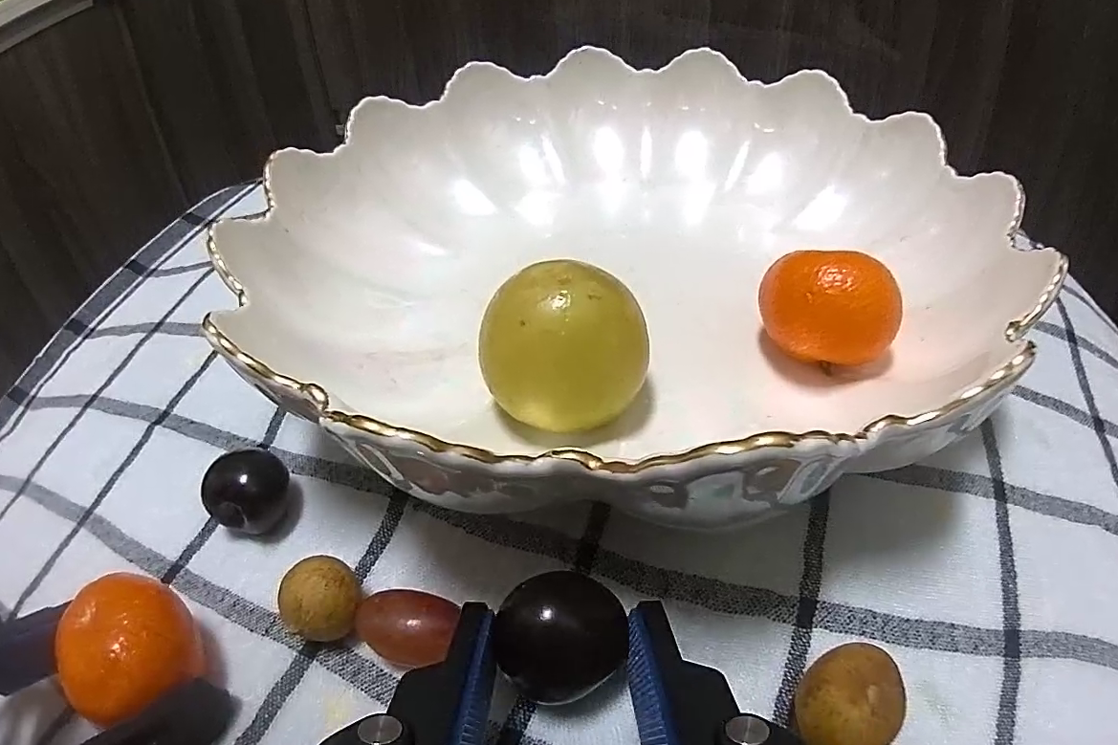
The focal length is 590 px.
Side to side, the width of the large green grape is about 1.8 inches.
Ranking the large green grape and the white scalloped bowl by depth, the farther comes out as the white scalloped bowl.
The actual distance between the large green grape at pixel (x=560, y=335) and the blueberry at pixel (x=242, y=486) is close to 3.9 inches.
